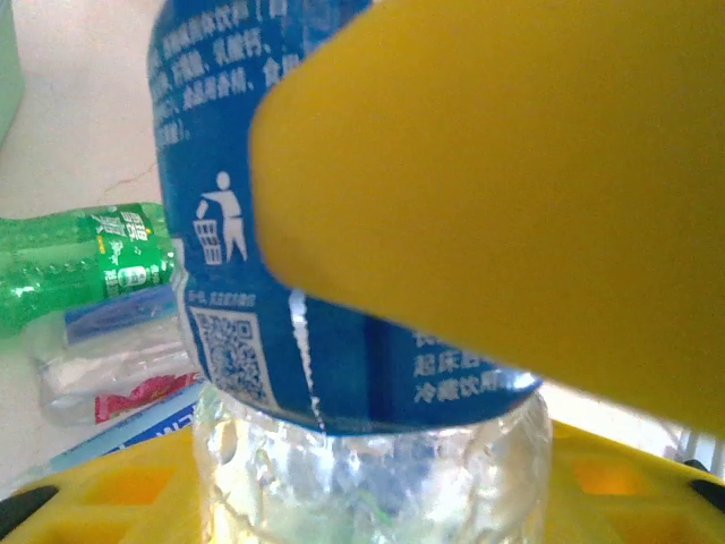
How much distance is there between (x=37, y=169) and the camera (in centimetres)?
30.4

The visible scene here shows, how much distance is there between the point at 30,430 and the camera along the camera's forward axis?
0.22 meters

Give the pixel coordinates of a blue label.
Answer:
(340, 340)

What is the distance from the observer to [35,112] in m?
0.33

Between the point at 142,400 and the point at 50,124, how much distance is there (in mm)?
234

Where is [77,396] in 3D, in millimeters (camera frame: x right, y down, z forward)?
(-133, 58, 205)

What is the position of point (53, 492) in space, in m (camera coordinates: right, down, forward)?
(-0.044, 0.031, 0.062)

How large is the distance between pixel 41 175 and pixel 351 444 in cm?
33.9

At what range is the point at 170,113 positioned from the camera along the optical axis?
60mm

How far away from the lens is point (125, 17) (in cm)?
43.2

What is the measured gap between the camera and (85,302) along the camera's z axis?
0.23m

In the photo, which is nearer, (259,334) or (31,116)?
(259,334)

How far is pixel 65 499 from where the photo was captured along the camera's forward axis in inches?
2.39

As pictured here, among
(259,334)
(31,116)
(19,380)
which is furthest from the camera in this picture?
(31,116)

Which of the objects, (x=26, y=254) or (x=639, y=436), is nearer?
(x=26, y=254)

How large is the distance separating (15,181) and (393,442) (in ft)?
1.11

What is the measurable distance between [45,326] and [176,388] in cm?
6.8

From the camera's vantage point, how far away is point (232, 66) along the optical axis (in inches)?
2.11

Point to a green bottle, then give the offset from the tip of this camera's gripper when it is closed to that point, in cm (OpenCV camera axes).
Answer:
[79, 266], offset (-14.7, -3.7, 13.3)
